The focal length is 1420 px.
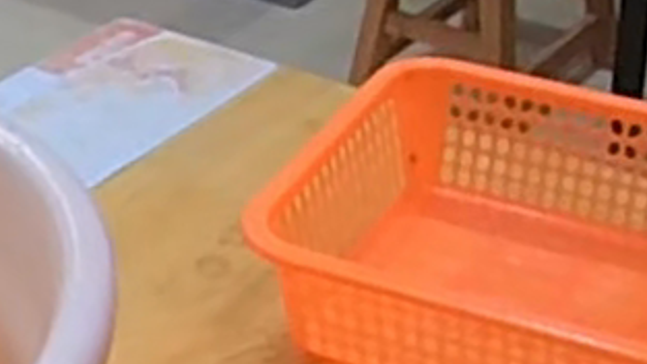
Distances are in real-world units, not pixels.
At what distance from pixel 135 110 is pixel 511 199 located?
23.7 centimetres

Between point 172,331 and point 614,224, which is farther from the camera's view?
point 614,224

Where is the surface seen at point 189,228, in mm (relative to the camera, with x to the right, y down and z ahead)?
(-70, 24, 750)

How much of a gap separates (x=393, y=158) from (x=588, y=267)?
4.71 inches

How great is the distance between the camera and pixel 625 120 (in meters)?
0.731

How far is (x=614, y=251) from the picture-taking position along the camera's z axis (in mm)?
735

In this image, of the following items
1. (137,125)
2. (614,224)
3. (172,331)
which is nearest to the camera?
(172,331)

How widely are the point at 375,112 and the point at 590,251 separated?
0.133 meters

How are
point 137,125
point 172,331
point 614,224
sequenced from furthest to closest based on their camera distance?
point 137,125, point 614,224, point 172,331

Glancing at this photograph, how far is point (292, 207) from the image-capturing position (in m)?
0.669

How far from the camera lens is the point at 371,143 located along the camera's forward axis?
74.5cm

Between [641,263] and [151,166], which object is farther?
[151,166]

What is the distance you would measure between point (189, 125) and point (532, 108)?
8.35 inches

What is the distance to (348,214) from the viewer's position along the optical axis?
0.738 metres

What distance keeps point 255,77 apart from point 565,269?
25.9 centimetres

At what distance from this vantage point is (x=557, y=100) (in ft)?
2.436

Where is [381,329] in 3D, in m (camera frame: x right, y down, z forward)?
(0.025, 0.064, 0.618)

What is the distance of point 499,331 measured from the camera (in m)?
0.586

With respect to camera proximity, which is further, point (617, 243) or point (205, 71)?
point (205, 71)

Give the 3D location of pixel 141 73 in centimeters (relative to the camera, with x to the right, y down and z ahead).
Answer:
(-11.4, -6.8, 90.6)

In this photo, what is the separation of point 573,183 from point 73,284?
0.343 metres

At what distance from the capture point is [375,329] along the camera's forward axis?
2.034ft

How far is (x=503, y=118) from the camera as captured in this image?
757 mm
